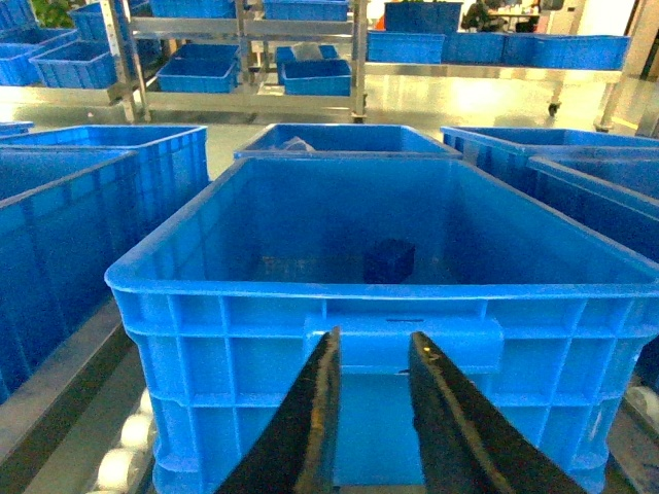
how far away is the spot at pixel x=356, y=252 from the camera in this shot 0.664 m
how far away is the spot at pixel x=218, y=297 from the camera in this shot 0.209 m
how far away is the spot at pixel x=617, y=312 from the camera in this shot 0.225 m
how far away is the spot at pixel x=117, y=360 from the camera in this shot 0.429 m
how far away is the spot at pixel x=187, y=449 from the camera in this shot 0.262 m
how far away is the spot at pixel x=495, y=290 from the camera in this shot 0.219 m
